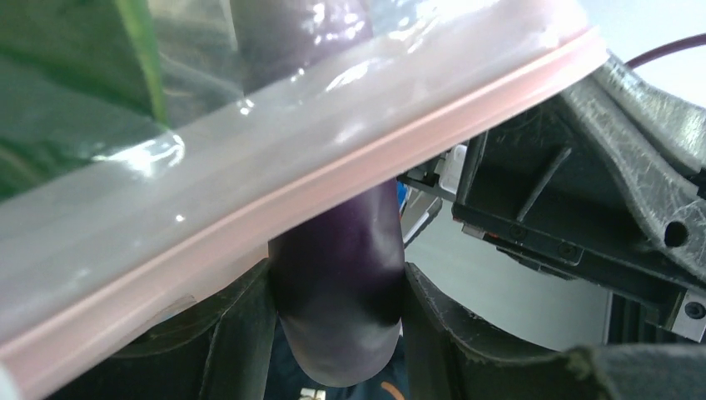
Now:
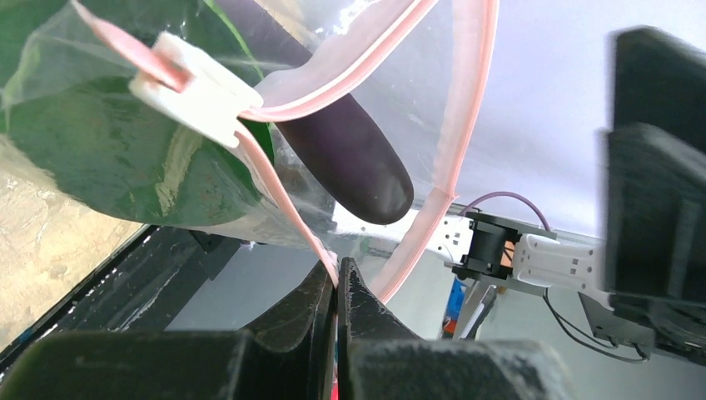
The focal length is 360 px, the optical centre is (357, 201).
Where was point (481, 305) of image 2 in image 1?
[426, 213]
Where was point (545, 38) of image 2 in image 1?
out of view
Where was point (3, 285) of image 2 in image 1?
out of view
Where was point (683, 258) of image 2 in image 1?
moved
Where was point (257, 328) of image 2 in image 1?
on the gripper
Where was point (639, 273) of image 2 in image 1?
moved
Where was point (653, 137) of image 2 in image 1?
moved
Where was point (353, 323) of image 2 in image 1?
on the gripper
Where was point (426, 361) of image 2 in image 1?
on the gripper
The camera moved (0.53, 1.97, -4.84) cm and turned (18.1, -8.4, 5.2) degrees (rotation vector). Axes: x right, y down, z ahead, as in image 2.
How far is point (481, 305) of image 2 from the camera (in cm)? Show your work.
In image 1: (426, 213)
Lens distortion: small
With the camera's turn undone = (426, 213) rotated by (-18.1, 8.4, -5.2) degrees = (496, 325)
Parallax in y = 325 - 305 = 20 px
Pixels from centre = 325 - 201 = 124 px
Depth = (focal length · move down - pixels from centre · move ahead) / parallax = (360 · 1.97 - 124 · (-4.84)) / 20 = (709.2 - (-600.16)) / 20 = 1309.36 / 20 = 65.5 cm
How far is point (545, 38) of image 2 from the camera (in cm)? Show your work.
In image 1: out of view, so can't triangulate
Depth by eye ≈ 50.5 cm
